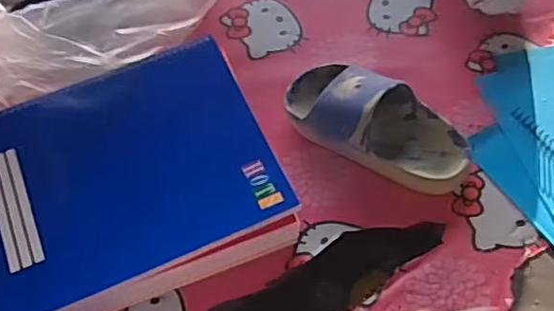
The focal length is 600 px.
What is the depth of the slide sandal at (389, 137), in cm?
54.3
